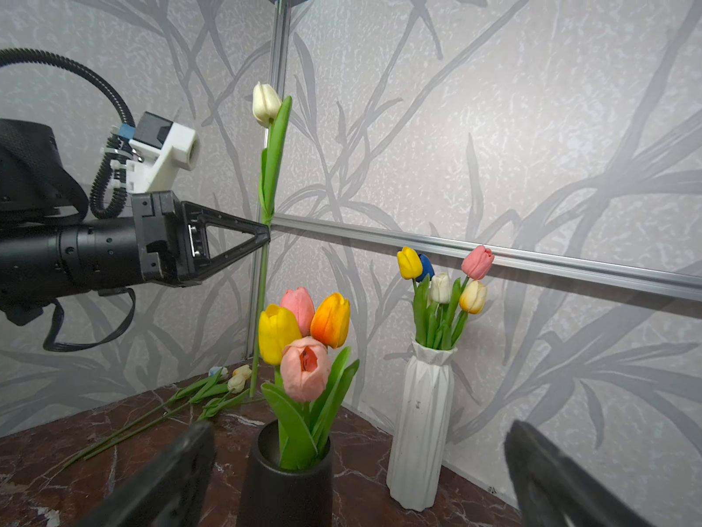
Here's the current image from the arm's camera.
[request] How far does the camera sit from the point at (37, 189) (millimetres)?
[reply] around 223 mm
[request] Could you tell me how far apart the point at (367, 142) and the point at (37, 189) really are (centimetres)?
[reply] around 59 cm
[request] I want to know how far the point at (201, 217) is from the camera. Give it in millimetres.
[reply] around 272 mm
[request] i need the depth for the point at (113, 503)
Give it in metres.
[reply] around 0.06 m
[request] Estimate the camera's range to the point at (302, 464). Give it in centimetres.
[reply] around 23 cm
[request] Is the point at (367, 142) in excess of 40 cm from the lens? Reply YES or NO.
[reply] YES
